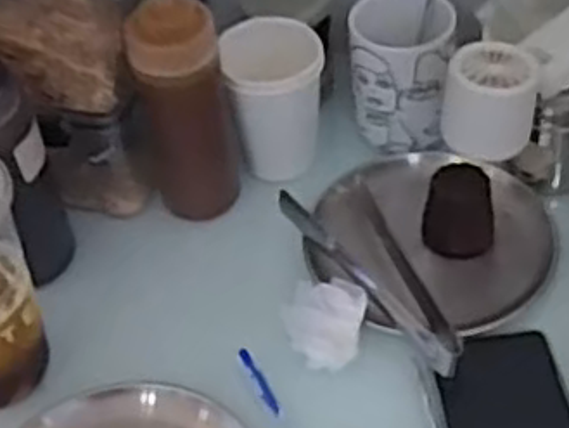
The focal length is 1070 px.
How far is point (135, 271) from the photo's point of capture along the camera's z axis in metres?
0.76

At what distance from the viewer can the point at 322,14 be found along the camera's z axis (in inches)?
30.04

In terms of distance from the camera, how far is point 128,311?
738 millimetres

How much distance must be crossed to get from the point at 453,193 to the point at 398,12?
0.466ft

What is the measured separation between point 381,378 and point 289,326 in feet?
0.22

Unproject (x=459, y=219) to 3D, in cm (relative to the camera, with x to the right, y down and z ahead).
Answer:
(11.5, 0.3, 69.6)

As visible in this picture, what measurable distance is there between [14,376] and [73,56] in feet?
0.66

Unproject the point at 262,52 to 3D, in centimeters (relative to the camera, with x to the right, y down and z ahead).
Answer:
(-1.5, -10.8, 71.5)

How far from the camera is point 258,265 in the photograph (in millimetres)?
807

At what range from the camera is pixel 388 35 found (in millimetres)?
748

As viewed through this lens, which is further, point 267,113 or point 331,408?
point 267,113

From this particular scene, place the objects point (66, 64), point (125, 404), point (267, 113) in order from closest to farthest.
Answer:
point (125, 404), point (66, 64), point (267, 113)

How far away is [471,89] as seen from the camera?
633mm

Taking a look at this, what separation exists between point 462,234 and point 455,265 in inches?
0.91

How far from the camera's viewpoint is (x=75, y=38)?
0.68 metres

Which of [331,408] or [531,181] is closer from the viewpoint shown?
[331,408]

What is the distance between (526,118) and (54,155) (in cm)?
31.5

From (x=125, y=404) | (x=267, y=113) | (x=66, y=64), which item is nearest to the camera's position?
(x=125, y=404)

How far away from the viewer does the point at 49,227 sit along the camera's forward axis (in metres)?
0.72

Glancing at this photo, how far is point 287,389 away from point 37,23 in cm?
28.2

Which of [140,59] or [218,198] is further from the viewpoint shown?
[218,198]

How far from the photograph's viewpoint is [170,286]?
76.6 centimetres

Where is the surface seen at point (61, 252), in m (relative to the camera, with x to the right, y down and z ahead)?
(-0.150, 0.026, 0.725)
